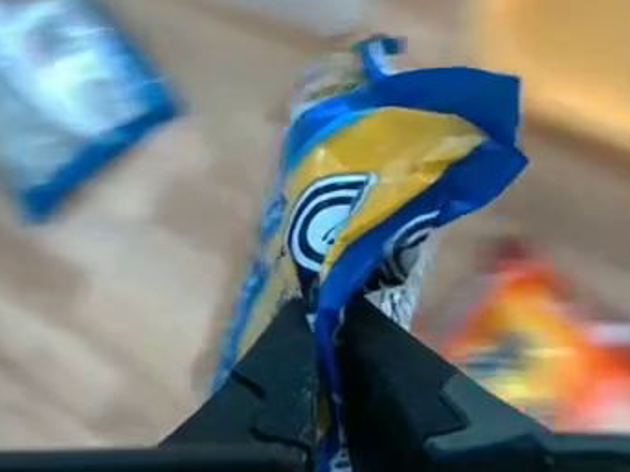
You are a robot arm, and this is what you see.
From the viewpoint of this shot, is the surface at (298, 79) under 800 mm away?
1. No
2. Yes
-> 2
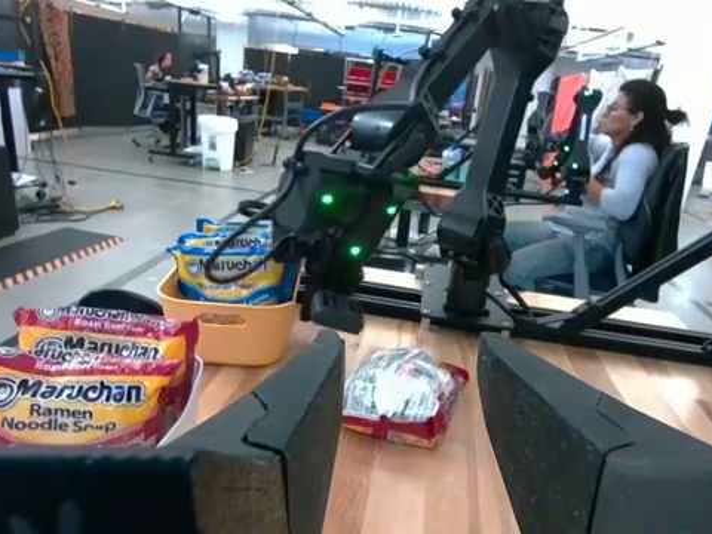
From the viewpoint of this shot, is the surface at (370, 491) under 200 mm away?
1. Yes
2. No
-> 2
